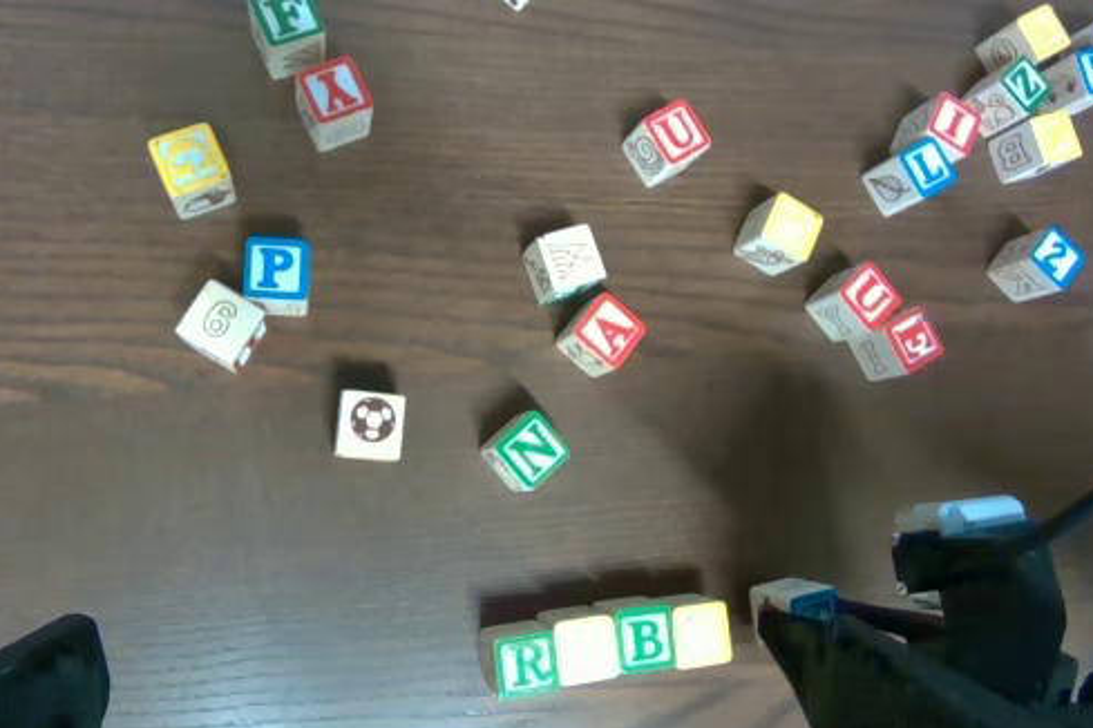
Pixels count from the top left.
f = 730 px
> If the camera were centred on the block at pixel <188, 157> and should pan to centre the red-lettered cube at pixel <606, 331>, which pan direction would be an error, right or left?
left
> Suppose the image is mirrored across its horizontal midline. Is the block at pixel <188, 157> then right or left of centre?
left
